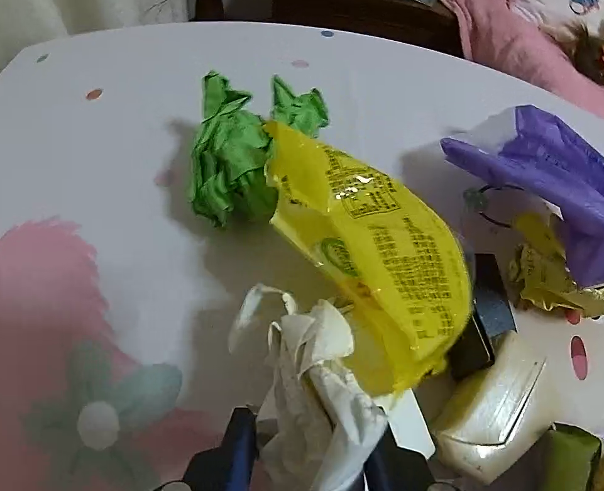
Locate a white wad and estimate the distance from the camera (inches). column 316, row 432, 3.7 inches
Is the spot at column 393, row 137 located more distant from the camera compared to the spot at column 576, row 85? Return a boolean. false
Who's closer to the camera, the spot at column 464, row 359 or the yellow wrapper located at column 379, row 256? the yellow wrapper located at column 379, row 256
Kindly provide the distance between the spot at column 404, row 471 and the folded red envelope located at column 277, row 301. not in view
Point to a crumpled white paper. column 316, row 401
